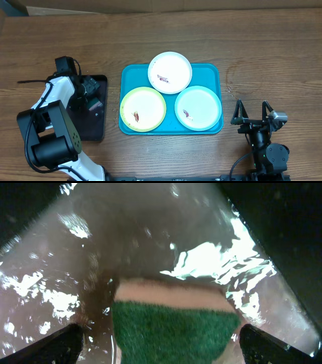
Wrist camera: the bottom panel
distance gripper fingertips→the sponge near x=173, y=329? Use a full sentence. Answer: The gap between the jaw tips and the sponge near x=173, y=329 is about 1.1 centimetres.
